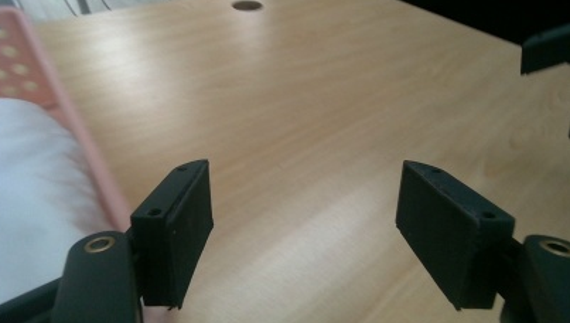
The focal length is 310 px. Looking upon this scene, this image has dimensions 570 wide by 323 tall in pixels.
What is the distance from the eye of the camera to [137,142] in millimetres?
255

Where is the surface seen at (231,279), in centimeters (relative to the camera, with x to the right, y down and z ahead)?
(-3.2, 7.0, 18.0)

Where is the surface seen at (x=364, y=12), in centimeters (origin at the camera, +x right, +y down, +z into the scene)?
(12.9, -24.4, 50.0)

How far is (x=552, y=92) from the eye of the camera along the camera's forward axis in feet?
1.17

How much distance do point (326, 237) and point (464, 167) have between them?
0.468 ft

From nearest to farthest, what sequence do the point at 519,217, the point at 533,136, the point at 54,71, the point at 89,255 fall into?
the point at 89,255, the point at 54,71, the point at 519,217, the point at 533,136

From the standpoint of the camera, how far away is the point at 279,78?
13.39 inches

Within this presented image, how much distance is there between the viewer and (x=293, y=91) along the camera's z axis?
324 mm

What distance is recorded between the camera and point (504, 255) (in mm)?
67

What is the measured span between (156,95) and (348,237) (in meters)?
0.23

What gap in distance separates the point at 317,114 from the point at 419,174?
21.5 cm

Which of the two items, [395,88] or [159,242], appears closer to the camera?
[159,242]

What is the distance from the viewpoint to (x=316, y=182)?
238 millimetres

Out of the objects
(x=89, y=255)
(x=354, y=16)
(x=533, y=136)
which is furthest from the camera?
(x=354, y=16)

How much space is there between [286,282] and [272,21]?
0.38 m

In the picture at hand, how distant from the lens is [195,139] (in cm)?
26.2

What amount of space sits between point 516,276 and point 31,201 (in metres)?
0.20

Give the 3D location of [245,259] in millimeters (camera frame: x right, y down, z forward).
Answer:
(-25, 61, 189)

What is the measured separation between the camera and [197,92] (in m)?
0.31

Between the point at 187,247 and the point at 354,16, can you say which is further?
the point at 354,16

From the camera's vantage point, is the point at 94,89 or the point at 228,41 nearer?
the point at 94,89

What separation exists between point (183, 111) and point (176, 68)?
0.08 meters

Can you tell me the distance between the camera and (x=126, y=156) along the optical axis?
0.24m
